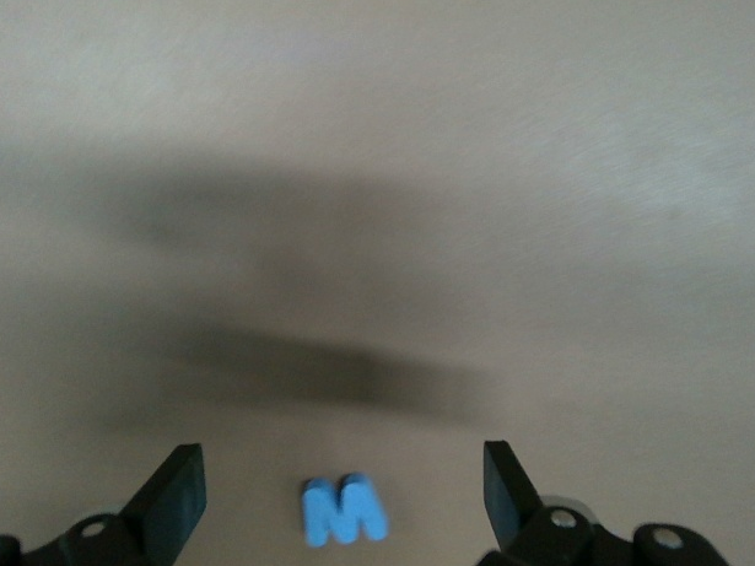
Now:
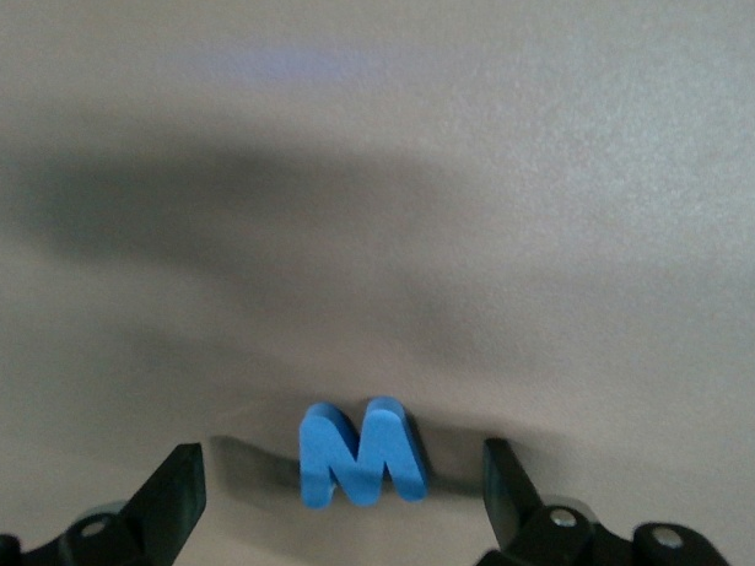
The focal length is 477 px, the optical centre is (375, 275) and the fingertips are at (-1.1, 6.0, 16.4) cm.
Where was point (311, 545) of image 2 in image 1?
out of view
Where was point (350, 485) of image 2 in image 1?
[338, 530]
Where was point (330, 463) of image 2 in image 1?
[324, 518]
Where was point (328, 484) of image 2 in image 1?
[323, 531]
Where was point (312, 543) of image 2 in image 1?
[311, 565]
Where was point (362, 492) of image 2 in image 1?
[346, 535]
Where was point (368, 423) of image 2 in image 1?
[349, 491]
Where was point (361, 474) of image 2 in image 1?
[345, 523]
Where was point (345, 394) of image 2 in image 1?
[332, 472]
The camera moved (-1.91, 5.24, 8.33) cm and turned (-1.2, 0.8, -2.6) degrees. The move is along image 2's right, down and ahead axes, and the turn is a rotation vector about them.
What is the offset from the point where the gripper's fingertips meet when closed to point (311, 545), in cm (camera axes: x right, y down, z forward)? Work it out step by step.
Match in image 1: out of view, so can't triangulate
Depth: about 15.9 cm
Right of the camera = (x - centre x) * depth / focal length = (311 - 375) * 15.9 / 477 = -2.1 cm
Down from the camera = (y - centre y) * depth / focal length = (545 - 275) * 15.9 / 477 = 9.0 cm
Offset = (right, down, depth) - fingertips = (-2.1, 9.0, 15.9) - (-1.1, 6.0, 16.4) = (-1.0, 3.0, -0.5) cm
Would the fingertips close on that exact spot? no
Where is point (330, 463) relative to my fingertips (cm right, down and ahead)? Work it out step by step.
Match in image 1: (324, 518)
Lens distortion: small
Without the rotation = (324, 518) rotated by (1.2, -0.8, 2.6) degrees = (307, 503)
Shift in y = 503 - 463 = 40 px
Pixels from centre = 503 - 275 = 228 px
Depth = (focal length * move down - pixels from centre * move ahead) / shift = (477 * 5.24 - 228 * 8.33) / 40 = (2499.48 - 1899.24) / 40 = 600.24 / 40 = 15.0 cm
Right of the camera = (x - centre x) * depth / focal length = (330 - 375) * 15.0 / 477 = -1.4 cm
Down from the camera = (y - centre y) * depth / focal length = (463 - 275) * 15.0 / 477 = 5.9 cm
Offset = (right, down, depth) - fingertips = (-1.4, 5.9, 15.0) - (-1.1, 6.0, 16.4) = (-0.3, -0.1, -1.4) cm
Would the fingertips close on that exact spot? yes
